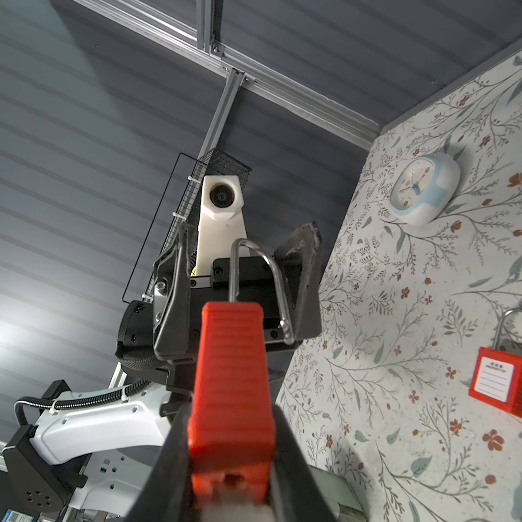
Operator: The red padlock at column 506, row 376 would end up on which side, left or right, if the picture were turned through 360°?
Robot: Right
Operator: To slide the red padlock toward the centre of the photo, which side of it should you push on, left or right?
Robot: Right
